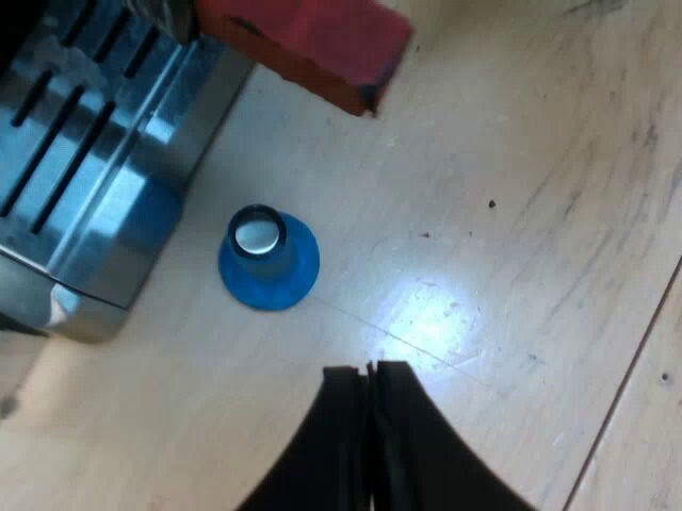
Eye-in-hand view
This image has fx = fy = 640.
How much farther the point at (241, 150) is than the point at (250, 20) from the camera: 19.7 centimetres.
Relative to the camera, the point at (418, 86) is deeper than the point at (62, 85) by 6.5 centimetres.
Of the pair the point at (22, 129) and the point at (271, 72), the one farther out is the point at (271, 72).
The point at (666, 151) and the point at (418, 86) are 13.8 centimetres apart.
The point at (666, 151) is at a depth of 35.0 centimetres.
